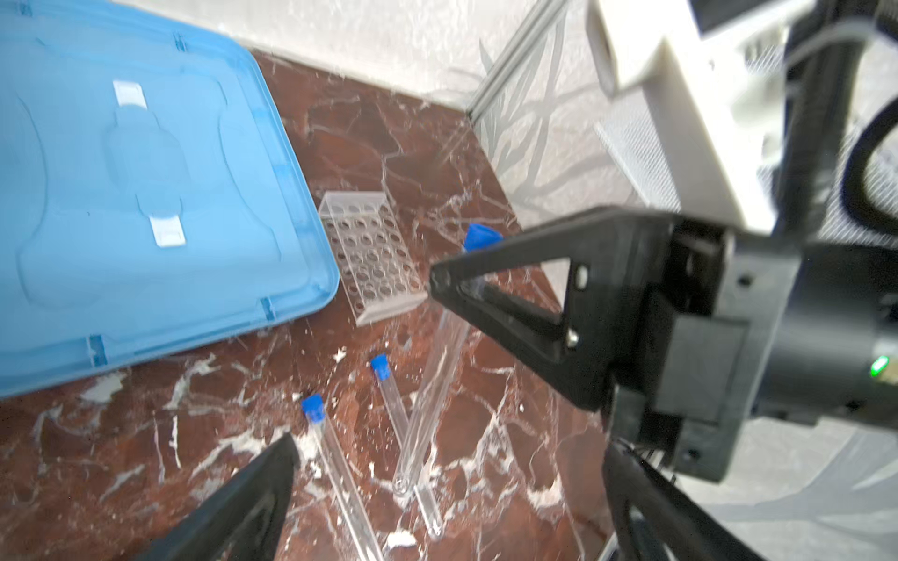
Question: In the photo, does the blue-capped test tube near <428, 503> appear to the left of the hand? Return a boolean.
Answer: True

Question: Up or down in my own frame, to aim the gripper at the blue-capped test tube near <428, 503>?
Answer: It's down.

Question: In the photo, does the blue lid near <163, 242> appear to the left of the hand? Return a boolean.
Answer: True

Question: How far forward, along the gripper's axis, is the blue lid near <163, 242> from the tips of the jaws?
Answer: I'd say 7.3 inches.

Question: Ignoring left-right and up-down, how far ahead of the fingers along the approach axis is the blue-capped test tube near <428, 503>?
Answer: Still 4.5 inches.

